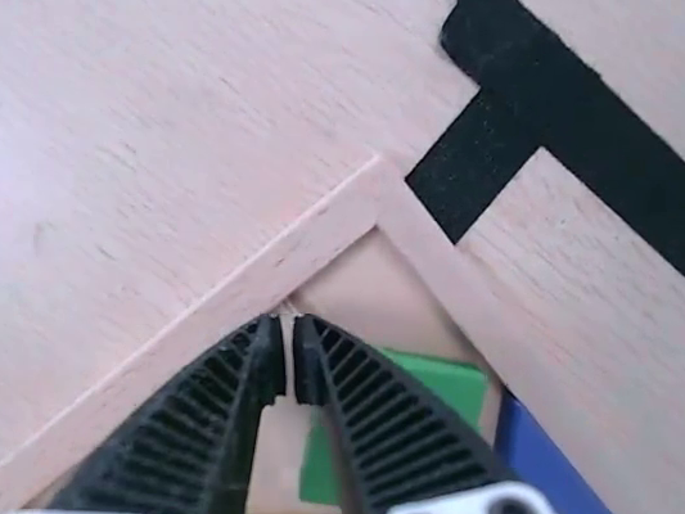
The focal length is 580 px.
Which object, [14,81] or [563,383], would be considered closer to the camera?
[14,81]

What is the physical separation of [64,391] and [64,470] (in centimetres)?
1.7

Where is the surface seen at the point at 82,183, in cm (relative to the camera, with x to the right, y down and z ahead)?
(-5.6, -1.6, 12.4)

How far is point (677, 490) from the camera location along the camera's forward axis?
149 millimetres

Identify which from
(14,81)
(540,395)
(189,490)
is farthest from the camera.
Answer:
(540,395)

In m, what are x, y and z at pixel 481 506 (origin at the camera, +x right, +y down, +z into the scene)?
(0.018, 0.033, 0.078)

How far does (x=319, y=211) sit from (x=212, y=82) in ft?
0.116

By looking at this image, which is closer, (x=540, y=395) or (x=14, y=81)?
(x=14, y=81)

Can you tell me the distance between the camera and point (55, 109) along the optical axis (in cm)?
12.2

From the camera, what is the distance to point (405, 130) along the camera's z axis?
0.422ft

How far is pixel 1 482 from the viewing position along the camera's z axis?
131mm

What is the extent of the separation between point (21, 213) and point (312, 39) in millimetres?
73

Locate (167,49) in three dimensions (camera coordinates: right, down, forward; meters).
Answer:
(-0.037, -0.043, 0.122)

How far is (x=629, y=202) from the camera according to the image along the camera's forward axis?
0.445 ft

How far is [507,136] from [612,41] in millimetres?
31

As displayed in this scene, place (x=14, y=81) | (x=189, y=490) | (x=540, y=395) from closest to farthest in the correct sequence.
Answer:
(x=189, y=490) < (x=14, y=81) < (x=540, y=395)

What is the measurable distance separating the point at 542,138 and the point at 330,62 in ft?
0.165

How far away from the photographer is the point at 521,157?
13.2cm

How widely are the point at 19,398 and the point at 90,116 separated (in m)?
0.065

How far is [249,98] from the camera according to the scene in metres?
0.125

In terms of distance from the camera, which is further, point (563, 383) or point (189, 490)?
point (563, 383)

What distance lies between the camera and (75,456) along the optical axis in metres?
0.129

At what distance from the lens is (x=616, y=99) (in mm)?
132
